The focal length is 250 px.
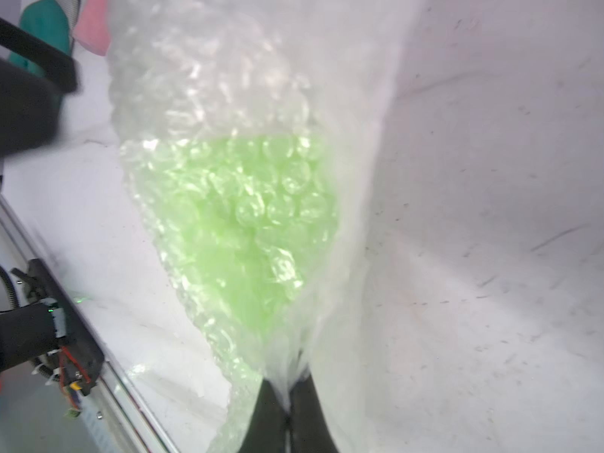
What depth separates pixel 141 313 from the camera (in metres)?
0.262

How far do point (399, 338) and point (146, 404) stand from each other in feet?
0.939

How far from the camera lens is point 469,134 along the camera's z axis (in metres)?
0.134

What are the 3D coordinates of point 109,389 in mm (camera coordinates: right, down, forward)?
(-242, 191, 304)

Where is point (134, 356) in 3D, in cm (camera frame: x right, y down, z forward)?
(-18.9, 13.6, 27.4)

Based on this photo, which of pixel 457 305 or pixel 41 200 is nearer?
pixel 457 305

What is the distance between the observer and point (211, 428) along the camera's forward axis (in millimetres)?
232

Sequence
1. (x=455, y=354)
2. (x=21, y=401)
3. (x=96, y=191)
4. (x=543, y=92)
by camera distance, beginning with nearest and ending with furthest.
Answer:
(x=543, y=92) < (x=455, y=354) < (x=96, y=191) < (x=21, y=401)

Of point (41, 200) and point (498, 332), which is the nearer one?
point (498, 332)

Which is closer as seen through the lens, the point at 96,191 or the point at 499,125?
the point at 499,125

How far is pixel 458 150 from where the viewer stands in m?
0.136

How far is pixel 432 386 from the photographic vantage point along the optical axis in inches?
5.99

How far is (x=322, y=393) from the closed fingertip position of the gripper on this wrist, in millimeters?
102

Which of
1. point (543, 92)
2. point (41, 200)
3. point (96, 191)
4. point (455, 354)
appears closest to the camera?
point (543, 92)

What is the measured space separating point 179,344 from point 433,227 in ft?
0.783

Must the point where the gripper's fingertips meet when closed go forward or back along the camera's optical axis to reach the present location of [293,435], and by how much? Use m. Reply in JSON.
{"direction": "back", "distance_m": 0.034}

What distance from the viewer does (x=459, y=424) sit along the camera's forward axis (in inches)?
5.85

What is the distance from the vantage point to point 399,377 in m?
0.159

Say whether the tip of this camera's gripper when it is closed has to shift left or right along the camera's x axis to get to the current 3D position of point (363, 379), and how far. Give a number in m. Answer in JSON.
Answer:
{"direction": "right", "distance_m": 0.045}

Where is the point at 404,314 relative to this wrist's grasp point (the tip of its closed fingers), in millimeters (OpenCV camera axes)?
(66, -1, 59)

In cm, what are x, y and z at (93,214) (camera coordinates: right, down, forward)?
(-25.0, -1.3, 28.6)

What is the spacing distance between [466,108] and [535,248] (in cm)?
7.1

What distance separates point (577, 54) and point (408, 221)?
0.307 feet

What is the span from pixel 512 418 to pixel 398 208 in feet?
0.373

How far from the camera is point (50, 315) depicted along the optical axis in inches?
12.29

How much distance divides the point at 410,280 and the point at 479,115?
8.6 centimetres

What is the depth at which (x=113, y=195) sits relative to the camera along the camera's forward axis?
0.265 metres
